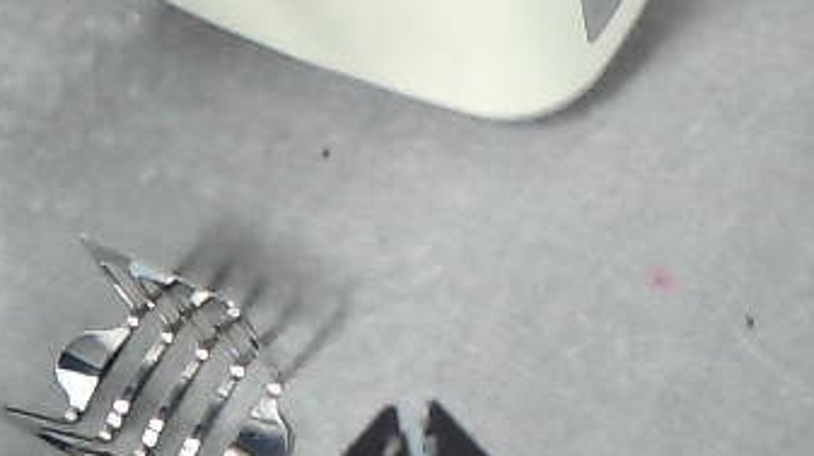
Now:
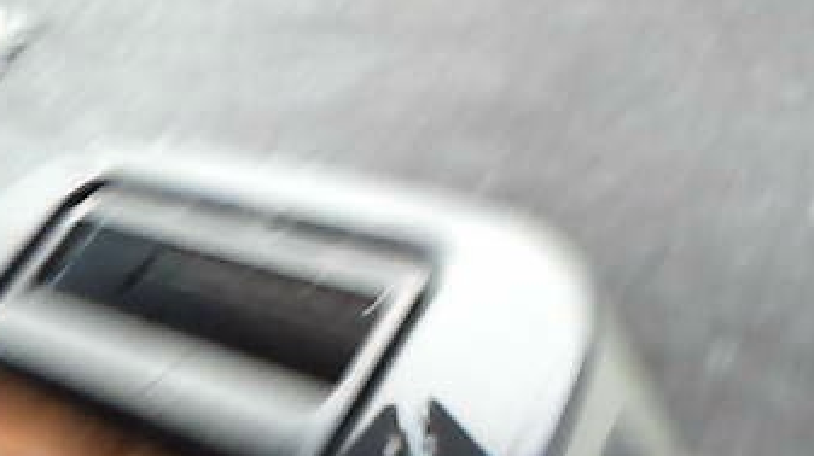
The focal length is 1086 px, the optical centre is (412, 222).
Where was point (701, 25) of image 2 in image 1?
out of view
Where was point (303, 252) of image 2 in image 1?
out of view
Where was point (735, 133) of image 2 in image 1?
out of view
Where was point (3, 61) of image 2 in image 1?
out of view
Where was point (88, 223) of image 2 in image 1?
out of view
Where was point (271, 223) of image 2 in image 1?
out of view
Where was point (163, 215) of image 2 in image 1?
out of view
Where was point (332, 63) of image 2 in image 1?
out of view
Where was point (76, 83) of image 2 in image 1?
out of view
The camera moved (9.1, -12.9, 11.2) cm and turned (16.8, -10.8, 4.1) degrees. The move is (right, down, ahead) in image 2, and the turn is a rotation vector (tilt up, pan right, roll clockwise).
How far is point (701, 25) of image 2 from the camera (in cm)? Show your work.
In image 1: out of view, so can't triangulate
Depth ≈ 55.8 cm
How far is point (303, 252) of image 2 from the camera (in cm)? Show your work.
In image 1: out of view, so can't triangulate
Depth ≈ 30.2 cm
